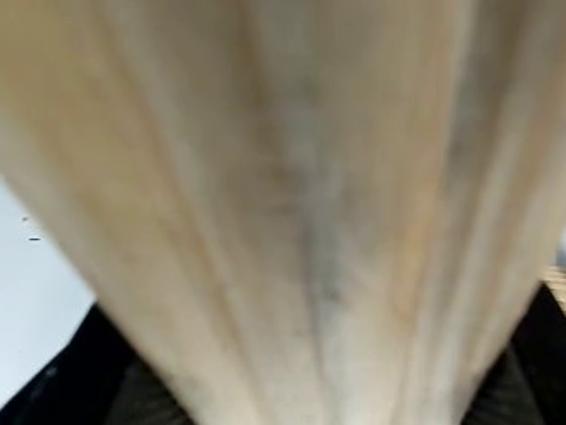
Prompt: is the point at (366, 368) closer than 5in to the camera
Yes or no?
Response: yes

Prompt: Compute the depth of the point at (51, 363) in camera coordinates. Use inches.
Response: 2.6in

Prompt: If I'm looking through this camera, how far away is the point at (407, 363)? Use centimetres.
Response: 6.1cm

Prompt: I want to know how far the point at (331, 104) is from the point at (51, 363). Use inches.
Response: 1.9in

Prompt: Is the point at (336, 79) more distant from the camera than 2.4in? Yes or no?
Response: no

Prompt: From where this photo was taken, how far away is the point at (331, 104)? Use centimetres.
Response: 4.4cm

